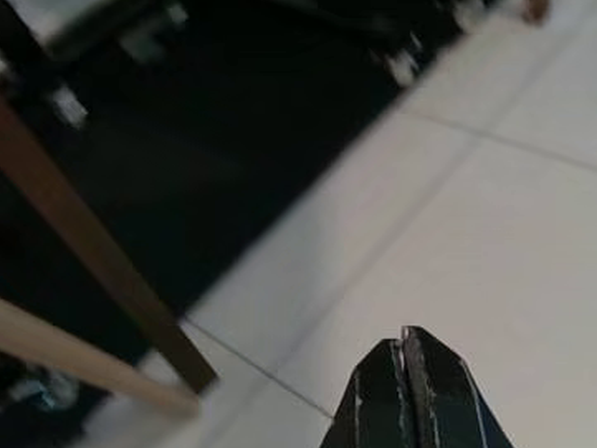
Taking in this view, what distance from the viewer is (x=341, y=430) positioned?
83mm

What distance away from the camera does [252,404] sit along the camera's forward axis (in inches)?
34.07

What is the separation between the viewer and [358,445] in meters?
0.077

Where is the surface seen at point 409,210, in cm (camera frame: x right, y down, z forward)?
(16.5, -1.9, 100.2)

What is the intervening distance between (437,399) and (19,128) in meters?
0.594

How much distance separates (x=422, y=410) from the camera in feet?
0.270

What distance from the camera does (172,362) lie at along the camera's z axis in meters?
0.850

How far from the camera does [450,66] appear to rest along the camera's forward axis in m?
1.194

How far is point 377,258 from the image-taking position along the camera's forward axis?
0.959 meters

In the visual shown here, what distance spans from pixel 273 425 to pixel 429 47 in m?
0.710

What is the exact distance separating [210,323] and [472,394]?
908 mm

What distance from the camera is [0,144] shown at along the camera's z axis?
60.2 cm

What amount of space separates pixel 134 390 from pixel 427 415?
770 millimetres

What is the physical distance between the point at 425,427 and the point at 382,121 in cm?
109.5

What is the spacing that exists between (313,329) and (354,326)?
0.057m

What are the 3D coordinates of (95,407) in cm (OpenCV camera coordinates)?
(-27.7, 25.1, 92.9)

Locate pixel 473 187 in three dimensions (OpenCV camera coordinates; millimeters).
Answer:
(260, -54, 994)

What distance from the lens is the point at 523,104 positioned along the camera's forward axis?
1078mm
